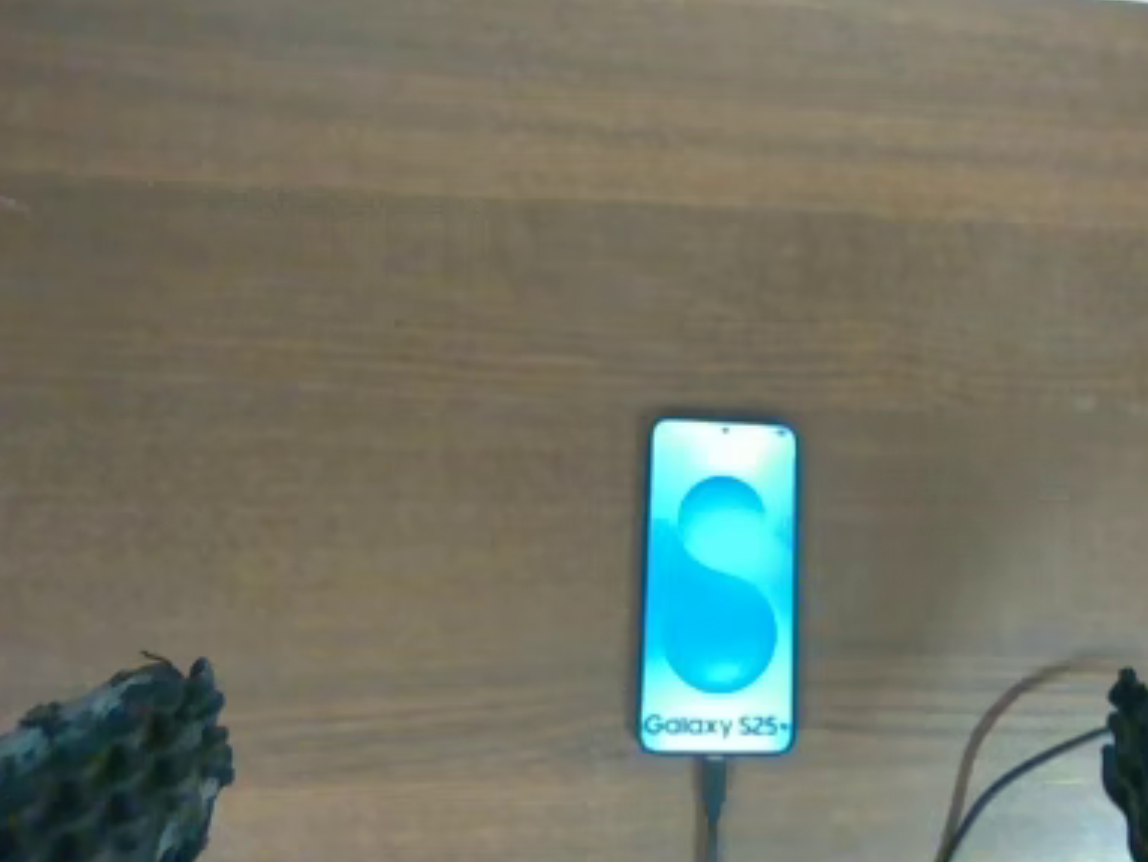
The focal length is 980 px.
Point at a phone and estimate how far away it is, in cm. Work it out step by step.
Pixel: (721, 510)
Opposite edges: (718, 423), (718, 751)
Span in the image = 751 - 423 = 328 px
True span ≈ 15.6 cm
Depth = focal length * true span / span in the image = 980 * 15.6 / 328 = 46.6 cm
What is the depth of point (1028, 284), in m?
0.545
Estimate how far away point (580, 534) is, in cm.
47.6
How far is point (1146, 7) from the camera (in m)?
0.596
